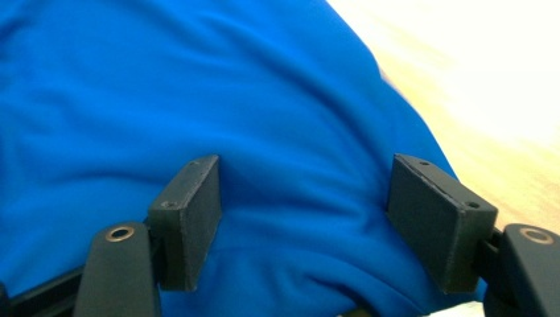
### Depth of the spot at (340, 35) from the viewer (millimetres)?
138

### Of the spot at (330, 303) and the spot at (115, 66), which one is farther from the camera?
spot at (115, 66)

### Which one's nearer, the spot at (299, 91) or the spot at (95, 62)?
spot at (299, 91)

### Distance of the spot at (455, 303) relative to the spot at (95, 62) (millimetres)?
182

